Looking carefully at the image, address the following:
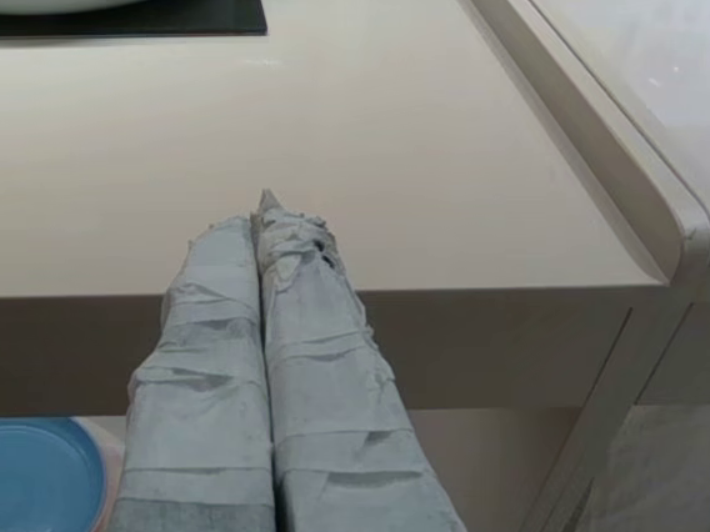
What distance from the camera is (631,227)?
0.43m

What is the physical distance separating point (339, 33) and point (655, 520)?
1.624ft

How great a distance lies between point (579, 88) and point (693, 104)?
4.20 inches

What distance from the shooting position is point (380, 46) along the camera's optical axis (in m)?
0.57

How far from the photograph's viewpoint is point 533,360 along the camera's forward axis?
42.7 cm

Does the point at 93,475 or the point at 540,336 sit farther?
the point at 93,475

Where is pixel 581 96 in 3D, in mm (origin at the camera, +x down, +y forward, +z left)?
(-94, 483, -122)

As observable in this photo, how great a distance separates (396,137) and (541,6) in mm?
173

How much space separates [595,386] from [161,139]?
27.1 centimetres

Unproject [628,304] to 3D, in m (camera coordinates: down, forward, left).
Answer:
(0.019, 0.410, -0.124)

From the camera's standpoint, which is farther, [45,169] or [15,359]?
[45,169]

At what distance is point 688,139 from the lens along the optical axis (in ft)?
1.70

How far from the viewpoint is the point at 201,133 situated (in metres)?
0.46

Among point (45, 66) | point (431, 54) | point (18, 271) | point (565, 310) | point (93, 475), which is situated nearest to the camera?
point (18, 271)

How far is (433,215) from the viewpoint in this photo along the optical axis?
0.42 metres

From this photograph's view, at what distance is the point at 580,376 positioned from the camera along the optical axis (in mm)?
445

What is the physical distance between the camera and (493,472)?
598 mm
